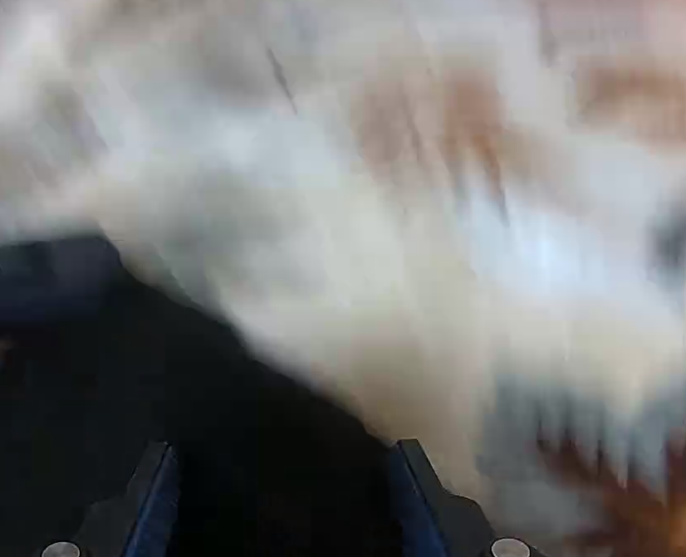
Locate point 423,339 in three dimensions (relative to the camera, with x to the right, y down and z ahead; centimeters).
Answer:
(3.1, 2.3, 19.5)

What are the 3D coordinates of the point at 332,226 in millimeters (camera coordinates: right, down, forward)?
(-5, -24, 239)

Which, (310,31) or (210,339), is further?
(310,31)

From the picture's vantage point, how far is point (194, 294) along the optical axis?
22.6 cm

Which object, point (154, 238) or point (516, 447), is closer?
point (516, 447)

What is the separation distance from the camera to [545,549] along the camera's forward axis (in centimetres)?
14.1

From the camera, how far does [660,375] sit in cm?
16.8

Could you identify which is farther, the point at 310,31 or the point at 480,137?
the point at 310,31

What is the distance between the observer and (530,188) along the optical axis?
23.6cm

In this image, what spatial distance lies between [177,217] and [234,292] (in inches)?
2.50

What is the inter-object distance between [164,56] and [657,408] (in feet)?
1.430

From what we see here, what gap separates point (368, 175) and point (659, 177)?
0.158 metres

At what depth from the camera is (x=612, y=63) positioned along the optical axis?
30.0 cm

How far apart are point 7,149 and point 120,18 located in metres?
0.170

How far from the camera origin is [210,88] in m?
0.339

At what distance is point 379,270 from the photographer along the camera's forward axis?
21.9 cm

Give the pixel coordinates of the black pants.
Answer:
[204, 402]

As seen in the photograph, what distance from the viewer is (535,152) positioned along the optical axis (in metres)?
0.251
